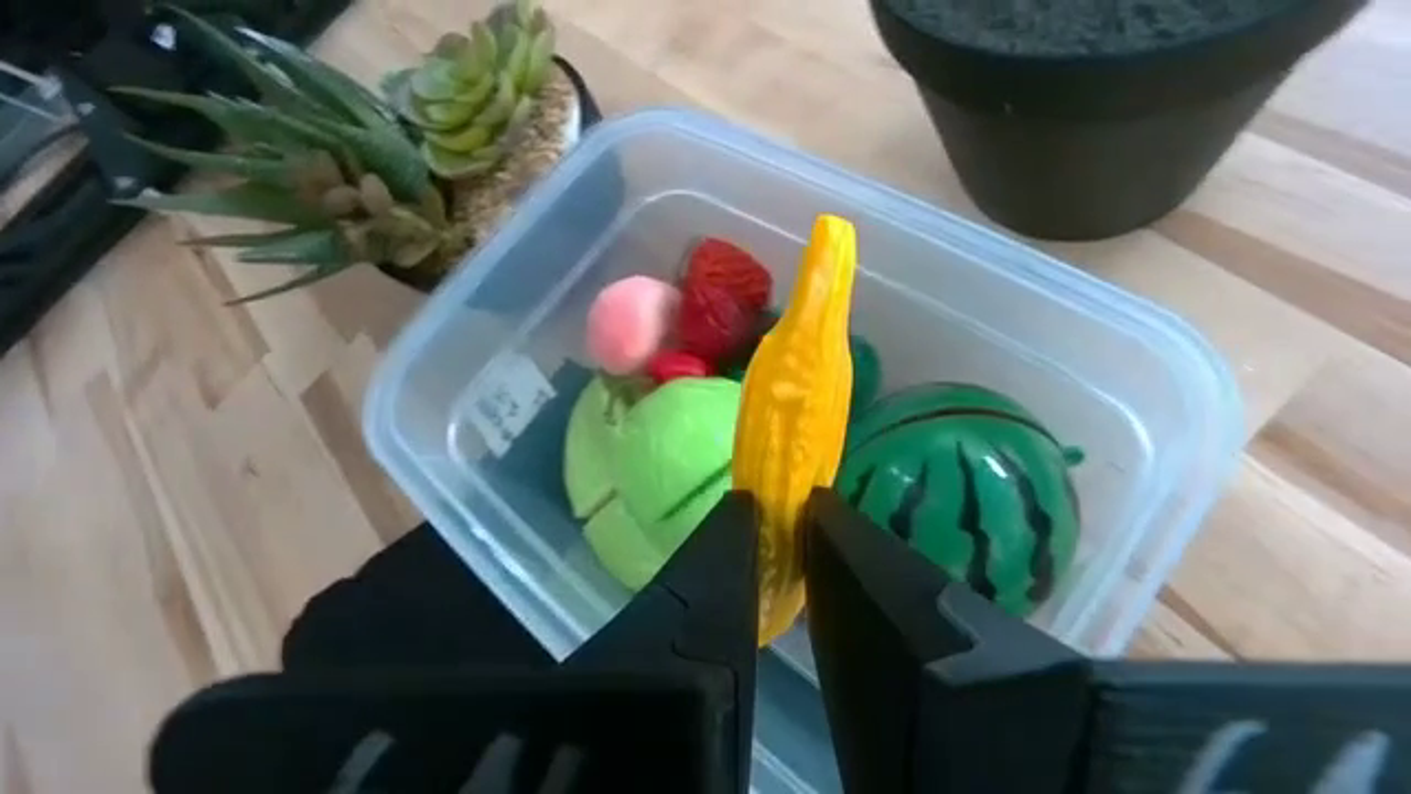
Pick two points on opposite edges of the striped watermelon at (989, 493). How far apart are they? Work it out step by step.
True size ≈ 5.5 cm
Opposite edges: (870, 409), (1073, 552)
Size in pixels = √((1073 - 870)² + (552 - 409)²) = 248 px
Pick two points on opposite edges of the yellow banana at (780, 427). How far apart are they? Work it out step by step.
True size ≈ 1.6 cm
Opposite edges: (737, 421), (842, 436)
Size in pixels = √((842 - 737)² + (436 - 421)²) = 106 px
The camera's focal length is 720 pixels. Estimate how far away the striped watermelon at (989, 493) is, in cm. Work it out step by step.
Depth = focal length × true size / size in pixels = 720 × 5.5 / 248 = 16.0 cm
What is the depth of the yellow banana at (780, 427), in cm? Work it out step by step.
Depth = focal length × true size / size in pixels = 720 × 1.6 / 106 = 10.9 cm
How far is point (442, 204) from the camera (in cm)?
23.8
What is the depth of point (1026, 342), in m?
0.162
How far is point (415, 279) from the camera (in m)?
0.252
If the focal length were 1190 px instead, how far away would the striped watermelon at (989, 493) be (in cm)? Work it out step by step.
Depth = focal length × true size / size in pixels = 1190 × 5.5 / 248 = 26.4 cm
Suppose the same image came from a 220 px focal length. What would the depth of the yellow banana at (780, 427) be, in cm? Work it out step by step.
Depth = focal length × true size / size in pixels = 220 × 1.6 / 106 = 3.3 cm
